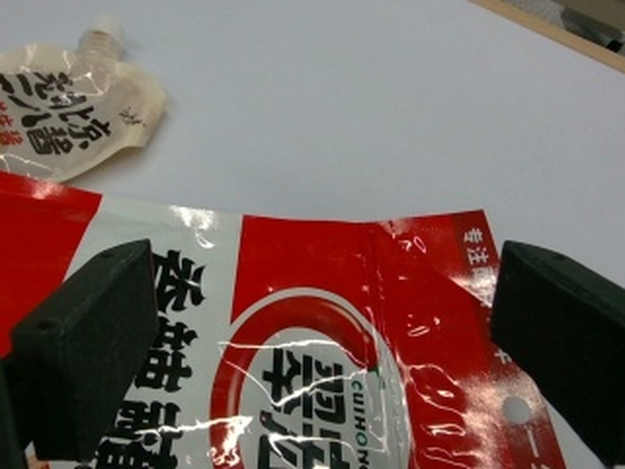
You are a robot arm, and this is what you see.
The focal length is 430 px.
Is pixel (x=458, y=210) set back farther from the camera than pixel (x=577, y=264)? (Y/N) Y
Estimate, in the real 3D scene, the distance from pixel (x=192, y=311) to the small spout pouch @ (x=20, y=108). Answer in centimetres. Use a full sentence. The straight-line distance between pixel (x=192, y=311) and the small spout pouch @ (x=20, y=108) is 12.2cm.
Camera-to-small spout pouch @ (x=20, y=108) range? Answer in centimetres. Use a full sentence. Along the camera's viewing axis, the small spout pouch @ (x=20, y=108) is 17.7cm out.
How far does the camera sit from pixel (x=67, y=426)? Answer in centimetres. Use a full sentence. Along the camera's viewing axis, pixel (x=67, y=426) is 6.0cm out.
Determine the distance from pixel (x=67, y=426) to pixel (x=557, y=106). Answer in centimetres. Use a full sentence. The vector from pixel (x=67, y=426) to pixel (x=557, y=106) has a length of 32.1cm.
